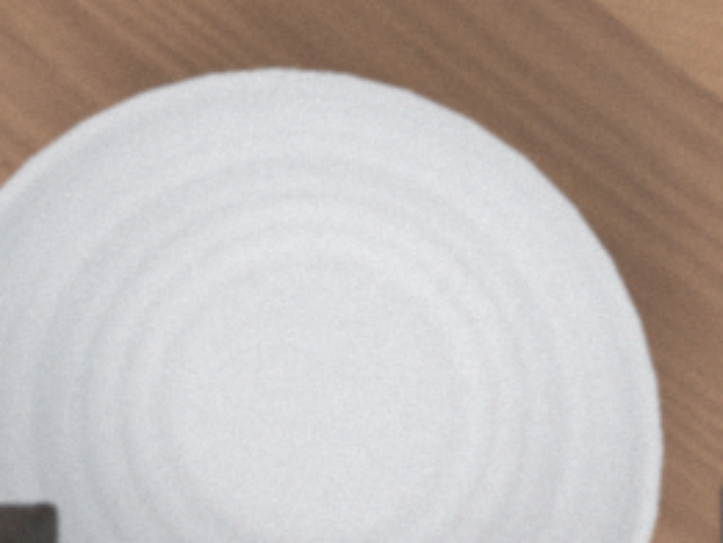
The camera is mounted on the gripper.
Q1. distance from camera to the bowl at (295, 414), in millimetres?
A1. 262 millimetres

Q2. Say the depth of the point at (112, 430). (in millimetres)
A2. 263 millimetres

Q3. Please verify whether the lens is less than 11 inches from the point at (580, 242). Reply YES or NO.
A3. YES

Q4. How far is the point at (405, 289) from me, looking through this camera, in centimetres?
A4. 25.6 centimetres

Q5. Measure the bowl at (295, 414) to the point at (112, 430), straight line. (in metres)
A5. 0.043 metres

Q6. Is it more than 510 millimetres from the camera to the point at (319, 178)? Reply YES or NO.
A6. NO

